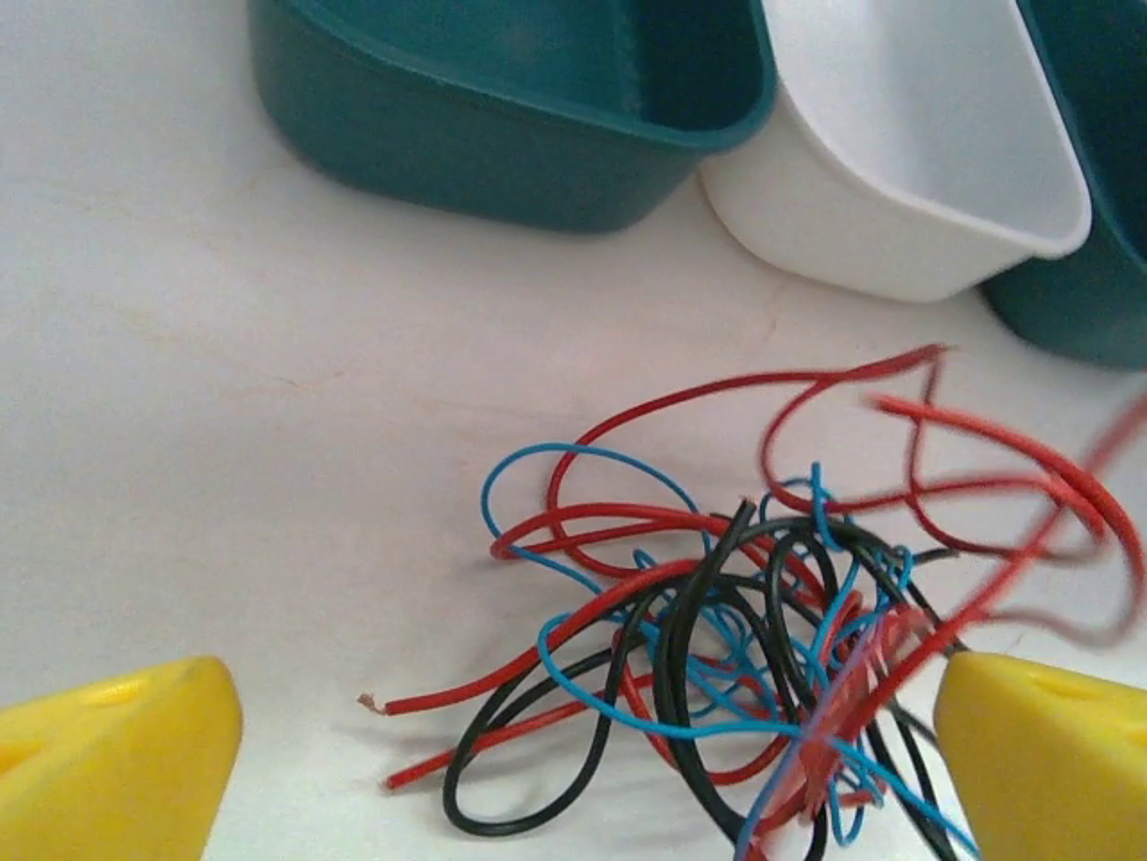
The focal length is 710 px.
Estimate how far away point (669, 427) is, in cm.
23.9
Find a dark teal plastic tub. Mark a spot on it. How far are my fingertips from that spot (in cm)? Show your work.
Where the fingertips would meet: at (586, 692), depth ≈ 9.4 cm
Dark teal plastic tub: at (556, 115), depth ≈ 18.3 cm
Forward = object depth − fingertip depth = 18.3 − 9.4 = 8.9 cm
Right of the fingertips ≈ -0.6 cm
Down from the fingertips ≈ -11.7 cm
Distance = √(forward² + right² + down²) = √(8.9² + (-0.6)² + (-11.7)²) = 14.7 cm
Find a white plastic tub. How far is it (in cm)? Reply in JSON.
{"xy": [909, 169], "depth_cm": 35.5}
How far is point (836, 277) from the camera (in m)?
0.288
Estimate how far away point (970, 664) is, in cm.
8.7
